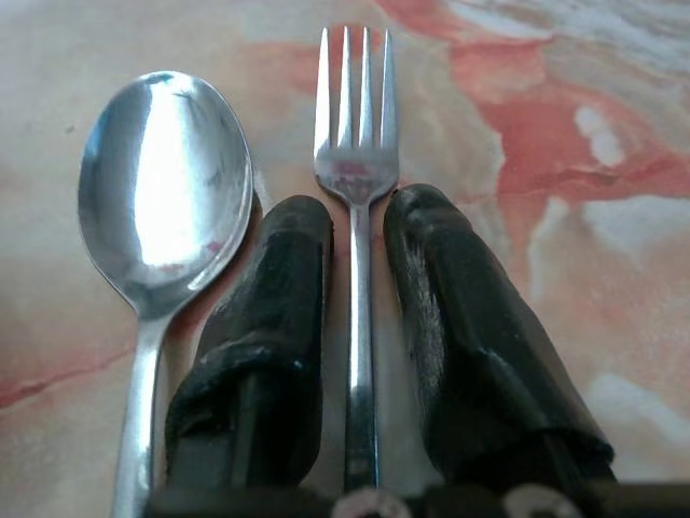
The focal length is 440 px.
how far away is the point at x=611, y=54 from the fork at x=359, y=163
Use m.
0.110m.
